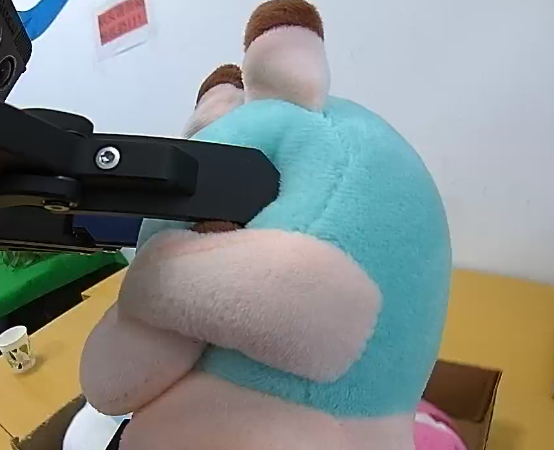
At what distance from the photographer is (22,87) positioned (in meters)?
1.38

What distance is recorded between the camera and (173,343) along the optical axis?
0.08 metres

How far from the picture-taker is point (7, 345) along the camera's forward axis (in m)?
0.56

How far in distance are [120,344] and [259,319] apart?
0.04 m

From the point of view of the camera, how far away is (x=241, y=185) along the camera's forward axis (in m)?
0.09

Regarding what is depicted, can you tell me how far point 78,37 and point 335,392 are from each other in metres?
1.46

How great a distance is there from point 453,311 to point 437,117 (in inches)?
15.38

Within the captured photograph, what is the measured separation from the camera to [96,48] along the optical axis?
1.13 m

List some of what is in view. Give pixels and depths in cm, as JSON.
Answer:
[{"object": "paper cup", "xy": [17, 348], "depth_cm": 57.4}]

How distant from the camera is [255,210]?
0.281 feet

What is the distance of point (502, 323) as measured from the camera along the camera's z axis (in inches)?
23.24

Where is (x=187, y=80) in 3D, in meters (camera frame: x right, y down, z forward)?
(-0.234, -0.406, 1.017)

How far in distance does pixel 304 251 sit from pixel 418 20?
82.1cm

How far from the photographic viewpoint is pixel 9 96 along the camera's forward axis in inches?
56.79

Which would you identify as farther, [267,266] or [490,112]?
[490,112]

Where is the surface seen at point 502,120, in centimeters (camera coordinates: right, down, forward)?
(44.5, -23.4, 68.6)

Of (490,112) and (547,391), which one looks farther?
(490,112)

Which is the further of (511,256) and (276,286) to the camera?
(511,256)
